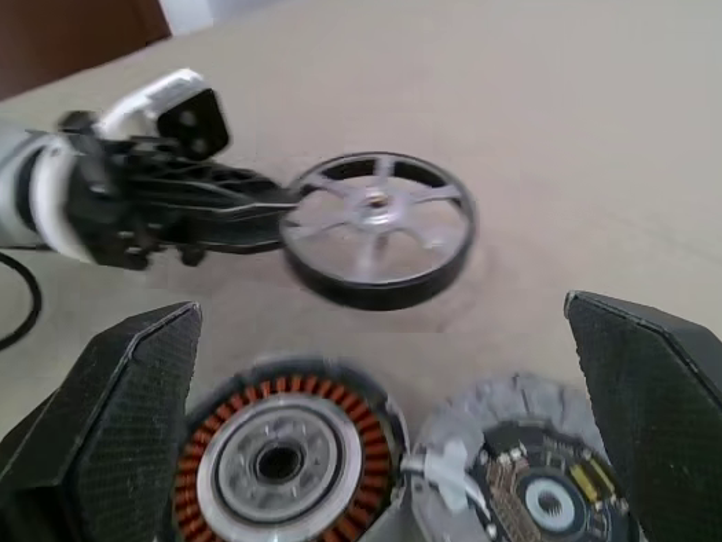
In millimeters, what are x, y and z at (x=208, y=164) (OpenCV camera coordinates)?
(-65, -45, 227)

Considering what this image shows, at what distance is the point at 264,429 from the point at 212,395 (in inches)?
1.02

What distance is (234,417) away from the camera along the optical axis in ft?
0.614

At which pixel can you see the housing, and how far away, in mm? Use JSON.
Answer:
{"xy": [278, 467], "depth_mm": 176}

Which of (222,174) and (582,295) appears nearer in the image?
(582,295)

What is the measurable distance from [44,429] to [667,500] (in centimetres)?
8.0

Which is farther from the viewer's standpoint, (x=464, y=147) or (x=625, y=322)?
(x=464, y=147)

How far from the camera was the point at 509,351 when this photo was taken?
238 millimetres

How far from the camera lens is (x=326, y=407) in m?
0.186

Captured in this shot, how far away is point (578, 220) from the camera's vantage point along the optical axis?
0.299m

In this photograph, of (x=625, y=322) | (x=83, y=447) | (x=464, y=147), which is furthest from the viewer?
(x=464, y=147)

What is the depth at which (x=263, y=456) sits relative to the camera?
0.178 metres

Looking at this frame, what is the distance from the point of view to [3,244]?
0.833ft

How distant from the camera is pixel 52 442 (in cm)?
5.9

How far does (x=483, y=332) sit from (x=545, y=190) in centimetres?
11.8

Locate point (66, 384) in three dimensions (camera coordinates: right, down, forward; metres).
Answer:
(-0.037, 0.014, 0.067)

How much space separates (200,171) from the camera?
223 mm
